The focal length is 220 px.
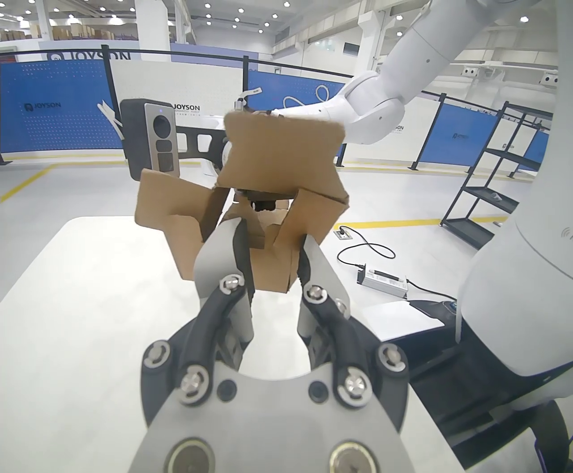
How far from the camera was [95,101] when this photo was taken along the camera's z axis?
2187 millimetres

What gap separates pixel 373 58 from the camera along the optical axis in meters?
4.13

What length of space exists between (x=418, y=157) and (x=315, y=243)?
449.5 cm

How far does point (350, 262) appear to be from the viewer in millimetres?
1451

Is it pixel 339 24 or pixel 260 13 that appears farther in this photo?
pixel 260 13

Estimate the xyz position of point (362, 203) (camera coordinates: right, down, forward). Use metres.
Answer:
(0.949, -0.400, 2.282)

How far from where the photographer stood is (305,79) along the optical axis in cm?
257.4

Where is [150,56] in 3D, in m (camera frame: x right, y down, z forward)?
(-1.455, -2.177, 2.370)

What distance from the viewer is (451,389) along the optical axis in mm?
531

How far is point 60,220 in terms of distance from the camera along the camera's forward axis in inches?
59.11

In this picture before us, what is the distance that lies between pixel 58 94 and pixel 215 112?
66.14 inches

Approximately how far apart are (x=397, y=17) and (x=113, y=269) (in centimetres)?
636.5

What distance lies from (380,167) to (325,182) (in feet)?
13.07

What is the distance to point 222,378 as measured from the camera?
0.06 m

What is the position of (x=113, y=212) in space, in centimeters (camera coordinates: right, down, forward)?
(-127.3, -22.2, 165.6)

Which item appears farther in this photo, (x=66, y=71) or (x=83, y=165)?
(x=83, y=165)

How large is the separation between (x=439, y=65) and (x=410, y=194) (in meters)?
2.74

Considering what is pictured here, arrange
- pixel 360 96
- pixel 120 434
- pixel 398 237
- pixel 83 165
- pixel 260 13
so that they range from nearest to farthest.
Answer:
pixel 120 434, pixel 360 96, pixel 398 237, pixel 83 165, pixel 260 13

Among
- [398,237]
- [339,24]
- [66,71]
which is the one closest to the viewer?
[398,237]

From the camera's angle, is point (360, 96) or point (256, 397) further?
point (360, 96)

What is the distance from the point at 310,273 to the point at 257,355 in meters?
0.26

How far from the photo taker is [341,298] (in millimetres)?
85

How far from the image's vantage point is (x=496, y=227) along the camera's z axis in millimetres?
2040
